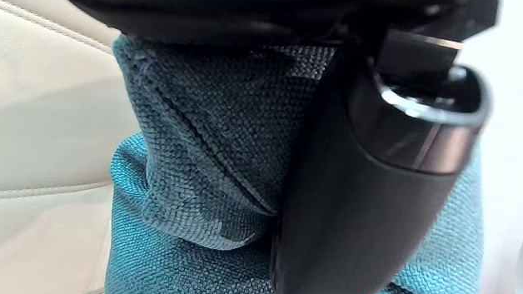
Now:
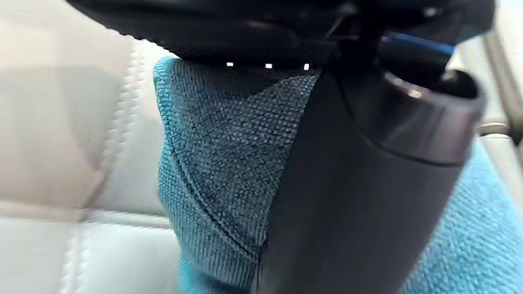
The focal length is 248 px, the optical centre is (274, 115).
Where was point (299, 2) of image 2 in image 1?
on the gripper
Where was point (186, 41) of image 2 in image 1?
on the gripper
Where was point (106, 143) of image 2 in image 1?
hidden
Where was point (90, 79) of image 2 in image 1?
hidden
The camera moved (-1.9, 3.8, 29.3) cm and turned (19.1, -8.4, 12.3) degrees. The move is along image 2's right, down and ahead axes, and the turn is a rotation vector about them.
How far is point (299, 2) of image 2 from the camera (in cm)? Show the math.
Match in image 1: it moves with the camera, so can't triangulate
Estimated depth ≈ 5.0 cm
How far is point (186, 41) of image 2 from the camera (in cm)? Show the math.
Match in image 1: it moves with the camera, so can't triangulate
Estimated depth ≈ 6.4 cm
